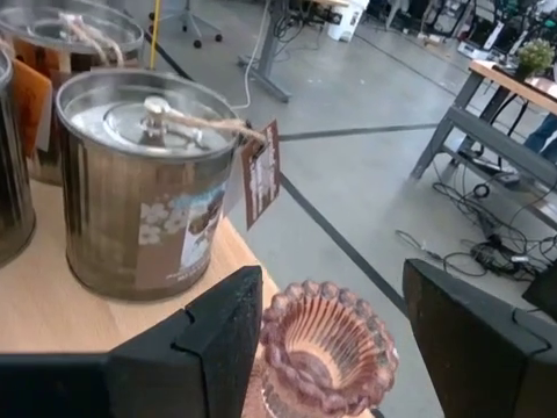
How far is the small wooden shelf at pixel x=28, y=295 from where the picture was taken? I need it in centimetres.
Close to 18 centimetres.
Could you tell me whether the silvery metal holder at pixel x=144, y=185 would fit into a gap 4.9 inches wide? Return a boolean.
True
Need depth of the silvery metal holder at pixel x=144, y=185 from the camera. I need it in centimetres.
It's about 15 centimetres away.
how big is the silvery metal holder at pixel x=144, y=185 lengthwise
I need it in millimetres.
It comes to about 112 millimetres.
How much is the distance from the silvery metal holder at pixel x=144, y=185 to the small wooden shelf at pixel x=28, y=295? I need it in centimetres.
9 centimetres
